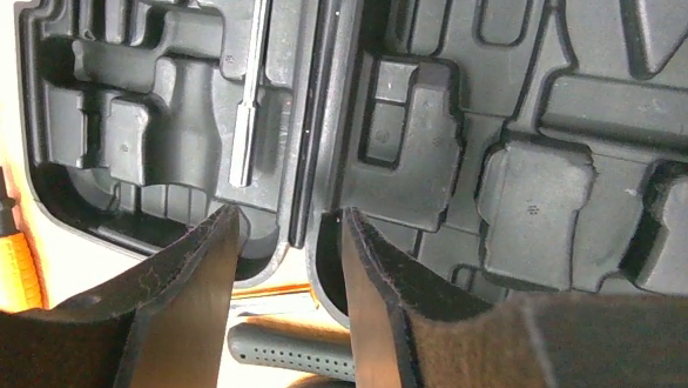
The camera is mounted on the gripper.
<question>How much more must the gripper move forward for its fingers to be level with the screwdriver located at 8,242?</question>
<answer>0.058 meters</answer>
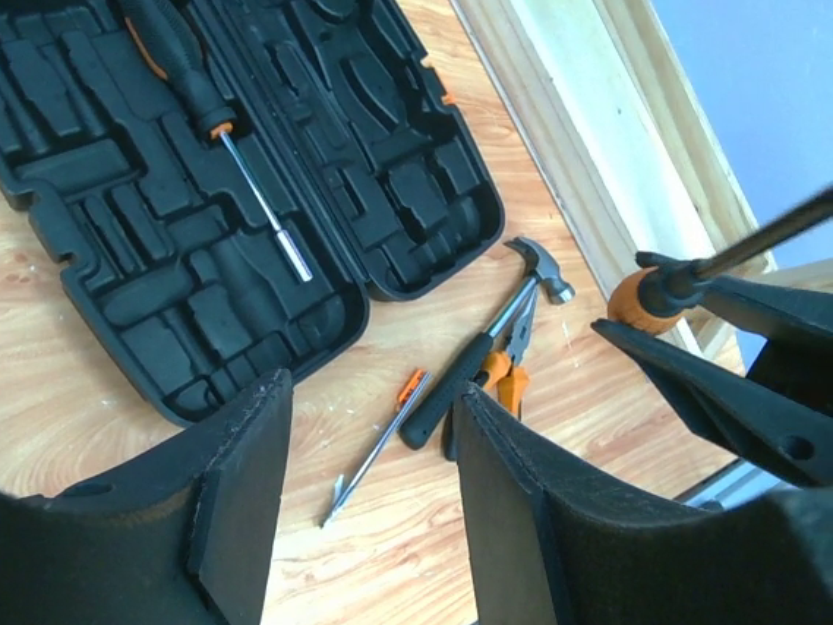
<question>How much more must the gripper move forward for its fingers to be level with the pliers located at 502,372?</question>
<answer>0.160 meters</answer>
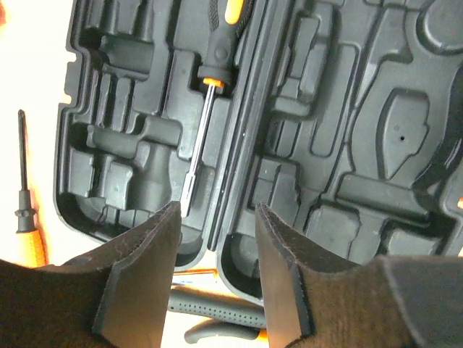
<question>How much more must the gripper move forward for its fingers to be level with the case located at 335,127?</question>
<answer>0.071 meters</answer>
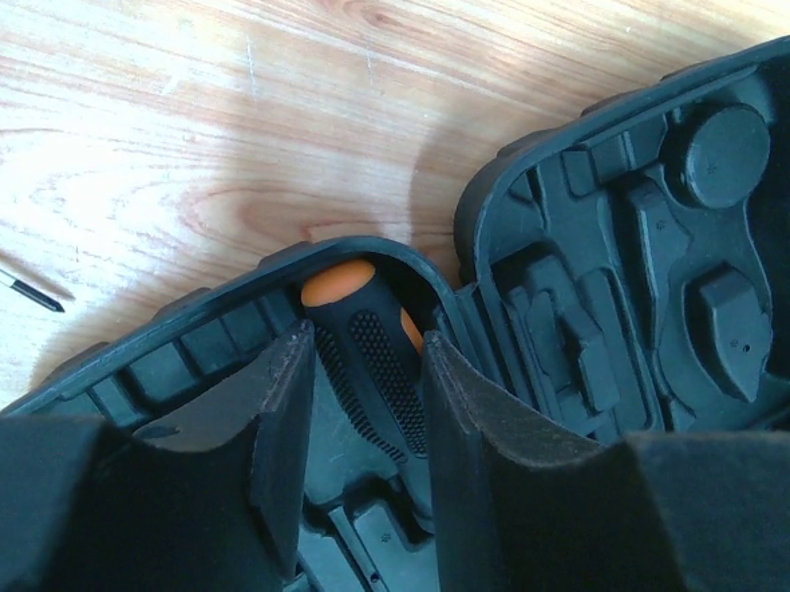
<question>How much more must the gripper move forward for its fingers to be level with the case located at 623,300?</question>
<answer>0.027 meters</answer>
